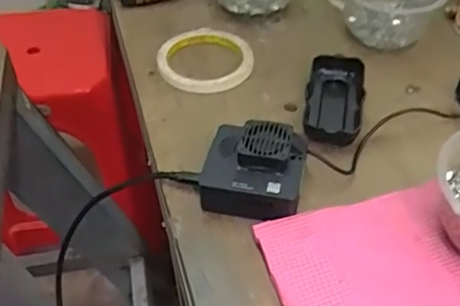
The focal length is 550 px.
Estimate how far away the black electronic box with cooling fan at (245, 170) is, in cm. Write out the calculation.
Opposite edges: (198, 175), (302, 175)
Actual size ≈ 8.4 cm
Size in pixels = 302 − 198 = 104 px
Depth = focal length × actual size ÷ size in pixels = 550 × 8.4 ÷ 104 = 44.4 cm
